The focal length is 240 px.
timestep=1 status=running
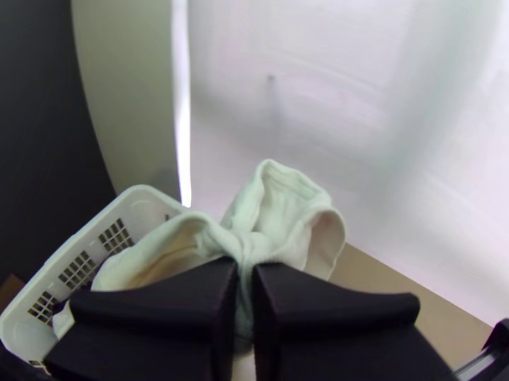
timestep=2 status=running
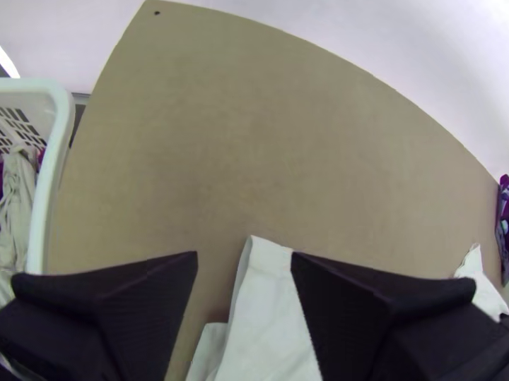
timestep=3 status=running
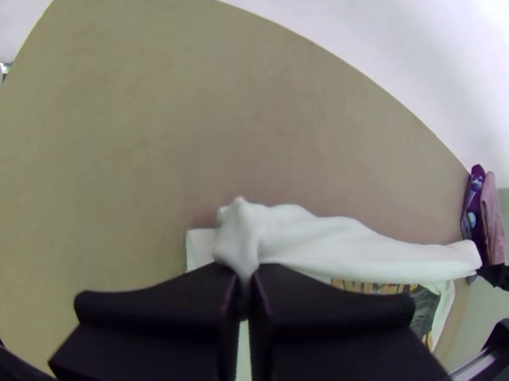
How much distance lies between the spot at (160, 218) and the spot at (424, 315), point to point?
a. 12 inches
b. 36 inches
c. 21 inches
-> c.
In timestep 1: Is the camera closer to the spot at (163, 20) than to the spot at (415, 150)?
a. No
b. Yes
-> a.
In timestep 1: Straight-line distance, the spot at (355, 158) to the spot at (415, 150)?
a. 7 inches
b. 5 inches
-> b.
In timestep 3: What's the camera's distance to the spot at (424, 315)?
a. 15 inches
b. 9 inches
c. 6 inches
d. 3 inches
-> a.
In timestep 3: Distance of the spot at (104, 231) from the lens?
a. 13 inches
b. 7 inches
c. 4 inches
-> b.
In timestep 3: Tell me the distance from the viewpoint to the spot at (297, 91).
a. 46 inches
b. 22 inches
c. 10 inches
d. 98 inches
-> c.
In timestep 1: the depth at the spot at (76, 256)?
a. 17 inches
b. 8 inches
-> a.
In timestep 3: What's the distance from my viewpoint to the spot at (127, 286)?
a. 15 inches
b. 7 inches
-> b.
